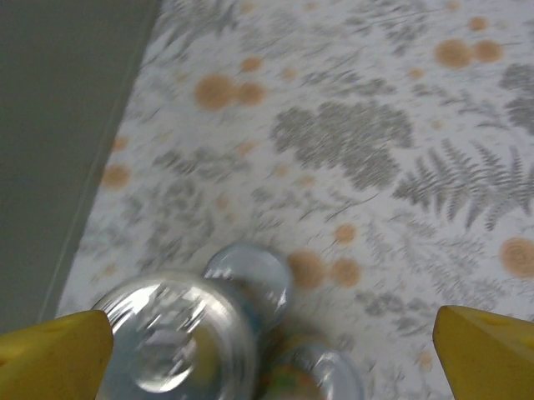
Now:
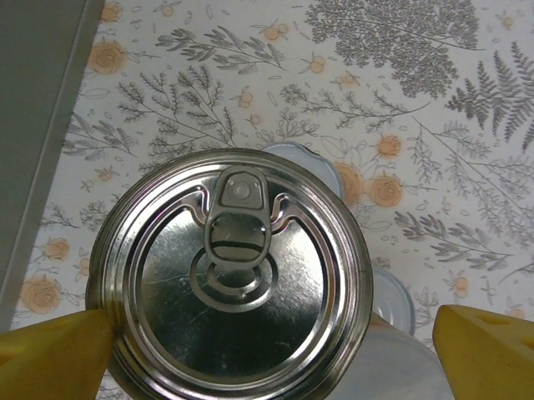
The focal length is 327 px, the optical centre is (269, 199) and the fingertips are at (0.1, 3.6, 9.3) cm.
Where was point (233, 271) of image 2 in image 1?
[158, 360]
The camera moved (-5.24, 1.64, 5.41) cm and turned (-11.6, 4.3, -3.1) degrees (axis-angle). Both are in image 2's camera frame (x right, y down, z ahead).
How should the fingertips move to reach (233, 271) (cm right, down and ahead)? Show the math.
Same point in image 1: (158, 360)
Lens distortion: small
Corrected for the turn = (158, 360) rotated by (11.6, -4.3, 3.1) degrees = (133, 281)
Shift in x = 133 - 233 = -100 px
Pixels from centre = 133 - 269 = -136 px
Depth = (focal length · move right - pixels from centre · move ahead) / shift = (327 · (-5.24) - (-136) · 5.41) / (-100) = (-1713.48 - (-735.76)) / (-100) = -977.72 / (-100) = 9.8 cm
Right of the camera = (x - centre x) · depth / focal length = (233 - 269) · 9.8 / 327 = -1.1 cm
Down from the camera = (y - centre y) · depth / focal length = (271 - 199) · 9.8 / 327 = 2.2 cm
Offset = (right, down, depth) - fingertips = (-1.1, 2.2, 9.8) - (0.1, 3.6, 9.3) = (-1.2, -1.4, 0.5) cm
Between the fingers? maybe
